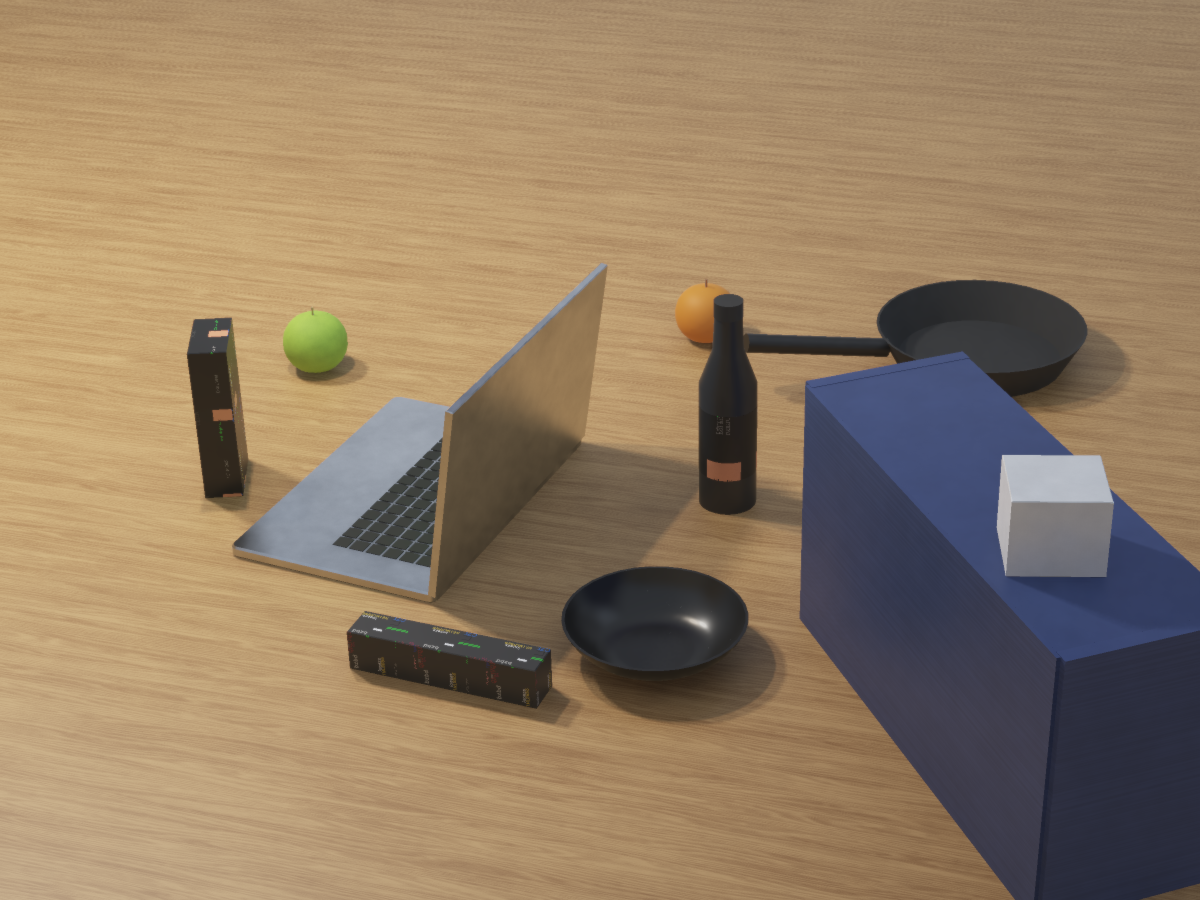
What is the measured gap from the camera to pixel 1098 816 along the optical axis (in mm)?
1736

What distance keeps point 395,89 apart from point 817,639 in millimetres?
1583

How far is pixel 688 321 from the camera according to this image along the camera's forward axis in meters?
2.63

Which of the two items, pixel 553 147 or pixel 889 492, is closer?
pixel 889 492

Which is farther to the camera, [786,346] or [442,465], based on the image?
[786,346]

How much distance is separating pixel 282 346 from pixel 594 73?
980 millimetres

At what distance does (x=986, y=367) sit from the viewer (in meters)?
2.58

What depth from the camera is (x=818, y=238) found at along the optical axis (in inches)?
114.79

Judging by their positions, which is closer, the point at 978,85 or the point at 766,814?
the point at 766,814

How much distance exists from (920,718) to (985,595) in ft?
0.68

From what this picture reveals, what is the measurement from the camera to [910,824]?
1885mm

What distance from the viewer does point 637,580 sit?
7.102 feet

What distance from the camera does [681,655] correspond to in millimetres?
2100

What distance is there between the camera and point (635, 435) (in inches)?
97.41

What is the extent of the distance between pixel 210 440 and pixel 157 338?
406 millimetres

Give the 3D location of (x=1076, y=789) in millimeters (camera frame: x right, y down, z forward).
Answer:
(363, 258, 1714)

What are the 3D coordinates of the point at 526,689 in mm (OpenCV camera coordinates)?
(-66, 216, 2031)
